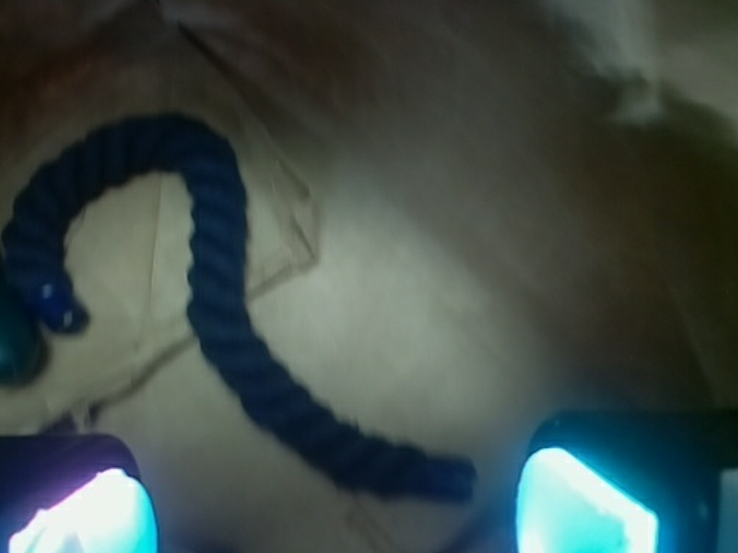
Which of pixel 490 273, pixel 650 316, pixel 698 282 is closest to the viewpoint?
pixel 698 282

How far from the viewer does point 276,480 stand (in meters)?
0.14

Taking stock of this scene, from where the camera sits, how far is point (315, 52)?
0.466 feet

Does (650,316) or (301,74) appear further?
(301,74)

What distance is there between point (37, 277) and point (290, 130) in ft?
0.30

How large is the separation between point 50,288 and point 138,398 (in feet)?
0.14

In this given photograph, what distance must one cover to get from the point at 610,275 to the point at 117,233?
5.66 inches

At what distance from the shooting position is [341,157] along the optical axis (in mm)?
155

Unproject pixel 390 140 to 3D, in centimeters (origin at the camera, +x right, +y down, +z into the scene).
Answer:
(0.6, -4.0, 14.7)

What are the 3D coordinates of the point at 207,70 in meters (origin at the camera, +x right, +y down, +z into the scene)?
(-0.054, -0.070, 0.160)

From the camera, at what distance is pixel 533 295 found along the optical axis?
143 mm

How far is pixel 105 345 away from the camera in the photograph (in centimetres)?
14.2

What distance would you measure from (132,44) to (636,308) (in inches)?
6.72

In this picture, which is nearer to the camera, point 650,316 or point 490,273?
point 650,316

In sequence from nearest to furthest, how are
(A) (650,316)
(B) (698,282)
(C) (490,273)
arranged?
(B) (698,282) → (A) (650,316) → (C) (490,273)

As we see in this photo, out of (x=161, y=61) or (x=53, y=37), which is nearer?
(x=53, y=37)

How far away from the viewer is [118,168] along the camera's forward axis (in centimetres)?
14.7

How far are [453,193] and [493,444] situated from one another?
0.243 feet

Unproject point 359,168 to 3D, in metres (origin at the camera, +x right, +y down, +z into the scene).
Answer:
(-0.003, -0.034, 0.154)

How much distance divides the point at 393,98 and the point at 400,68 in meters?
0.01

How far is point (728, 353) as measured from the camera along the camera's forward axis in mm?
98

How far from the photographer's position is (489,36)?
4.02 inches

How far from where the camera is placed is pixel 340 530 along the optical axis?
0.14m
